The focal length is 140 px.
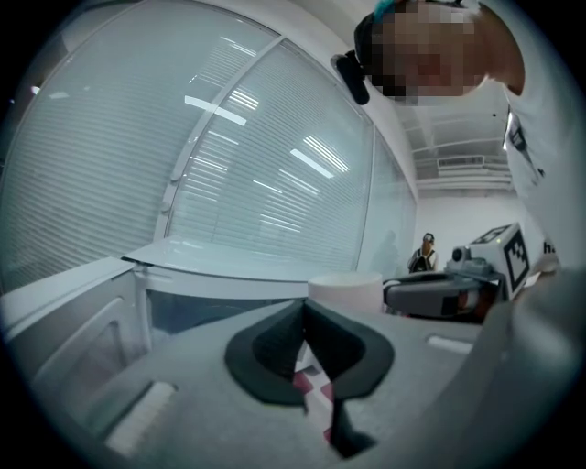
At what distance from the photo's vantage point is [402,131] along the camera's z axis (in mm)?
1754

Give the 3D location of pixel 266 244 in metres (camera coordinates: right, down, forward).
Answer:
(-0.119, 0.045, 0.578)

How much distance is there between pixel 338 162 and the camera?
0.808m

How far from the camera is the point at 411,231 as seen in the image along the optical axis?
2.153 m

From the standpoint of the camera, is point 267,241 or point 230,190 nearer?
point 230,190

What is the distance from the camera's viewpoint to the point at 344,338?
6.2 centimetres

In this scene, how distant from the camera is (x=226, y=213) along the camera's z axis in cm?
47.4

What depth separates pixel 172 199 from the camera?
0.358m

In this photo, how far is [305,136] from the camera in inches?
25.57

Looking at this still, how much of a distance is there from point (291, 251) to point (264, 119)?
0.632m

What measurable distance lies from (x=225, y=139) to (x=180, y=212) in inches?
12.45

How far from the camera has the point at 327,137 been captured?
29.26 inches

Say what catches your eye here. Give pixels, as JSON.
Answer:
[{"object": "microwave", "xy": [182, 267]}, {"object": "cup", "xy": [345, 291]}]

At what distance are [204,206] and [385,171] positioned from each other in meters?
1.695

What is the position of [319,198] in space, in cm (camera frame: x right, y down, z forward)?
(13.2, -19.3, 73.3)

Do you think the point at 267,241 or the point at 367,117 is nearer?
the point at 267,241

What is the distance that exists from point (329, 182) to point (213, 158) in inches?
23.84

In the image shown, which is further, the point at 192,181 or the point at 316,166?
the point at 316,166
